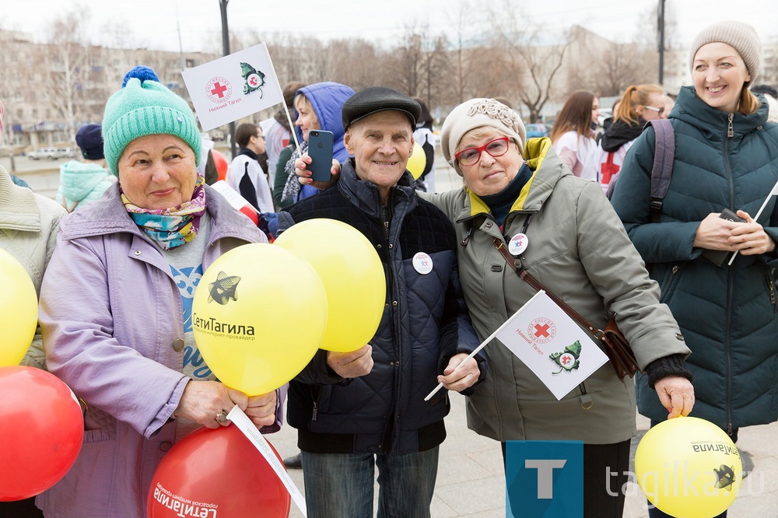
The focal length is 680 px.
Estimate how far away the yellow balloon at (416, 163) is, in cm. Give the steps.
Edge pixels: (414, 141), (415, 179)
True span ≈ 32.0 cm
Span in the image = √((415 - 414)² + (179 - 141)²) = 38 px
Distance from the camera = focal length × true span / span in the image = 680 × 32.0 / 38 = 572.6 cm
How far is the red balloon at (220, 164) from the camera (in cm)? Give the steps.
Edge pixels: (216, 149), (223, 180)
True span ≈ 38.2 cm
Span in the image = √((223 - 216)² + (180 - 149)²) = 32 px
Distance from the camera = focal length × true span / span in the image = 680 × 38.2 / 32 = 811.8 cm
